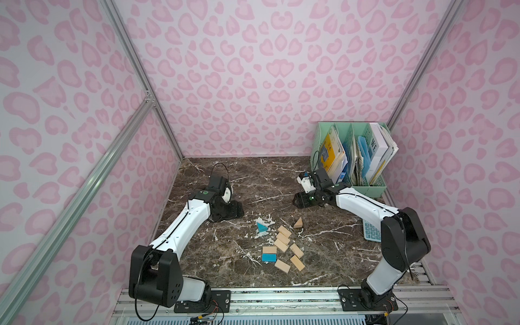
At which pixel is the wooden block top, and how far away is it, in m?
(282, 229), 0.922 m
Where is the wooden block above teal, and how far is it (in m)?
(266, 250), 0.864 m
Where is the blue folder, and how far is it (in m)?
(363, 146), 0.922 m
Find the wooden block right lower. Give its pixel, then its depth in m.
(299, 265), 0.824 m
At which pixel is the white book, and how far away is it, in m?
(384, 148), 0.903 m
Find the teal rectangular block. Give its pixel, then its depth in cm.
(265, 257), 84.4 cm
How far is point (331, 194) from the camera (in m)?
0.67
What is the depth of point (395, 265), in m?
0.49
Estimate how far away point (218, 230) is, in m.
0.94
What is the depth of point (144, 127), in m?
0.94
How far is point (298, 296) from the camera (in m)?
0.77
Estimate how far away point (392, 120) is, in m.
1.06
